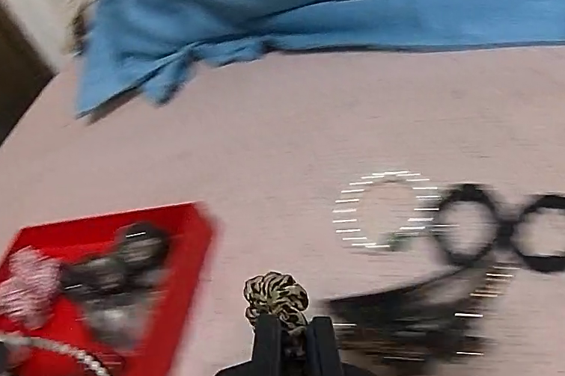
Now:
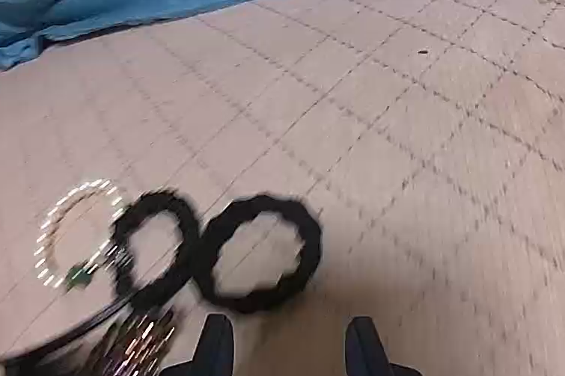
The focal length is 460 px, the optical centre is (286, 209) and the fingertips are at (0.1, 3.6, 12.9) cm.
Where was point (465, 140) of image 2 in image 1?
out of view
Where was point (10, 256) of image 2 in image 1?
[293, 223]
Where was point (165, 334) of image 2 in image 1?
[500, 283]
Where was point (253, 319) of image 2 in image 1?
[552, 276]
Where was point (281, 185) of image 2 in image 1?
[557, 189]
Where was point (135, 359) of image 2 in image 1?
[478, 301]
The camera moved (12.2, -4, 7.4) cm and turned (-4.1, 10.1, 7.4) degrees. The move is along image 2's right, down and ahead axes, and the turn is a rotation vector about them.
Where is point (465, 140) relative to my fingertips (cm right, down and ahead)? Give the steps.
In image 1: out of view, so can't triangulate
Depth ≈ 18.4 cm
Right of the camera ≈ 7.7 cm
Down from the camera ≈ -2.9 cm
From the fingertips = (right, down, depth) - fingertips = (7.7, -2.9, 18.4) - (0.1, 3.6, 12.9) = (7.6, -6.5, 5.5) cm
Between the fingers? no
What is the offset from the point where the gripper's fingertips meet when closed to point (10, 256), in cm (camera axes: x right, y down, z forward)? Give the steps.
In image 1: (293, 223)
Lens distortion: too large to triangulate
Depth ≈ 25.1 cm
Right of the camera ≈ -17.4 cm
Down from the camera ≈ 2.9 cm
From the fingertips = (right, down, depth) - fingertips = (-17.4, 2.9, 25.1) - (0.1, 3.6, 12.9) = (-17.5, -0.7, 12.2) cm
Between the fingers? no
